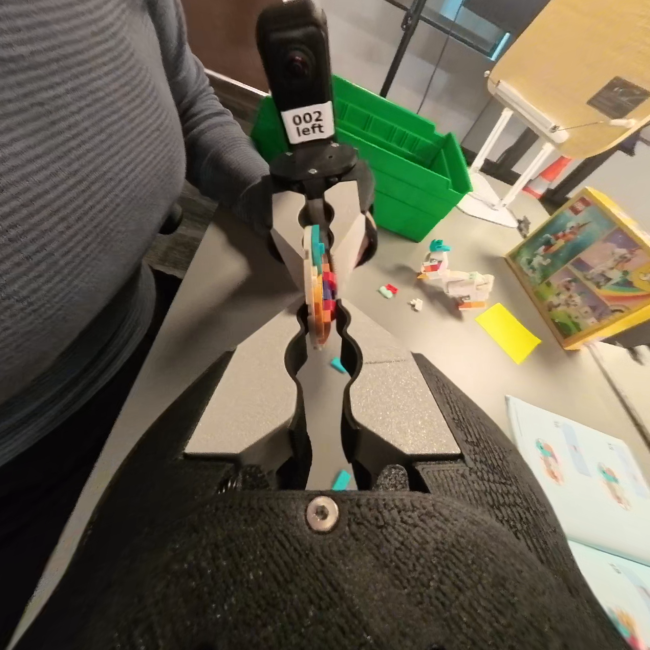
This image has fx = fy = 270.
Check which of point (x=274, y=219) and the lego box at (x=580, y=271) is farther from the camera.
The farther one is the lego box at (x=580, y=271).
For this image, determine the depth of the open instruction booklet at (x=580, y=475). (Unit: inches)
11.1 in from the camera.
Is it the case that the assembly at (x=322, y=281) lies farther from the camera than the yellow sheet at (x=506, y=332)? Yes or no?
No
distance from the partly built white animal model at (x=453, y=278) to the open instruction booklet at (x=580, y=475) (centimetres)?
Approximately 24.9 cm.
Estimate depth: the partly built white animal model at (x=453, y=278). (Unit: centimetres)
Approximately 35.9 cm.
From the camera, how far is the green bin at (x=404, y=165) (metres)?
That's 0.341 m.
